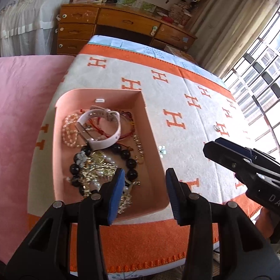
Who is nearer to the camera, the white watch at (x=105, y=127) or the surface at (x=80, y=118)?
The surface at (x=80, y=118)
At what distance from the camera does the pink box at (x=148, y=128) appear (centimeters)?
18.3 centimeters
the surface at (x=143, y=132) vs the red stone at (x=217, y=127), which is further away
The red stone at (x=217, y=127)
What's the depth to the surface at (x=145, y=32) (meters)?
0.801 meters
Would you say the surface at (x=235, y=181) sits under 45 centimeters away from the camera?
Yes
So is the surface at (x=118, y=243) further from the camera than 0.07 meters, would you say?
Yes
